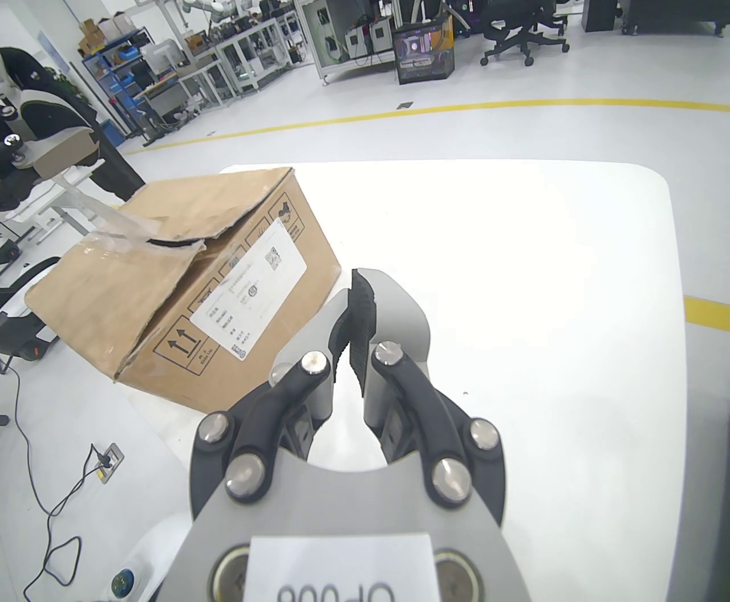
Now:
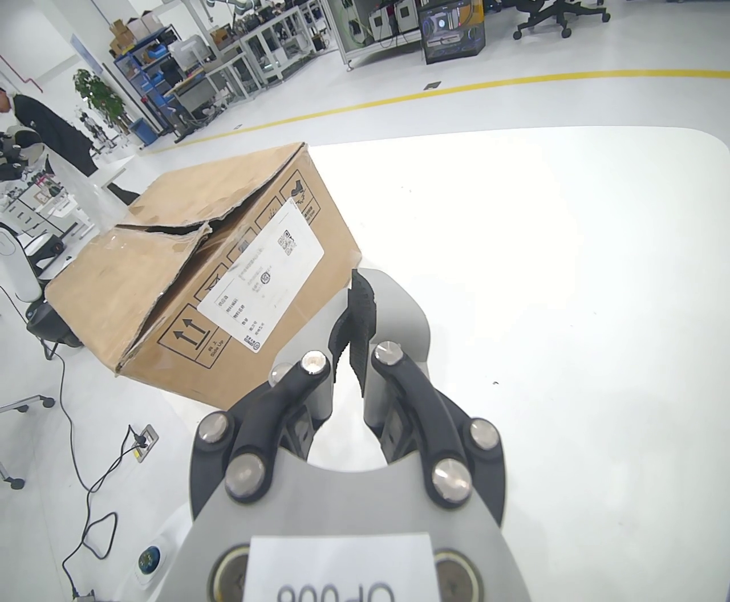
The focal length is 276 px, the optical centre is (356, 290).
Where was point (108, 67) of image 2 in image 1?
[76, 66]
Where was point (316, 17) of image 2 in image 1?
[292, 30]
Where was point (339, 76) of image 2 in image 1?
[315, 90]
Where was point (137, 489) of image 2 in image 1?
[101, 512]
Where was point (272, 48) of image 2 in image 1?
[248, 57]
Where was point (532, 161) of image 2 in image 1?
[496, 190]
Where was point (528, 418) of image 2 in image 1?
[494, 423]
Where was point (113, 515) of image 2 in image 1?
[76, 540]
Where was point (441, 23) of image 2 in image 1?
[414, 46]
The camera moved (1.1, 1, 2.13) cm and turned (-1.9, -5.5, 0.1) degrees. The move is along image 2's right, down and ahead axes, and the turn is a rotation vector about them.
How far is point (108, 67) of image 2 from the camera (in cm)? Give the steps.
In image 1: (76, 66)
Lens distortion: too large to triangulate
Depth ≈ 403.9 cm
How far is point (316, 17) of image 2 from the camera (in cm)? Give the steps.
In image 1: (292, 30)
Lens distortion: too large to triangulate
Depth ≈ 423.6 cm
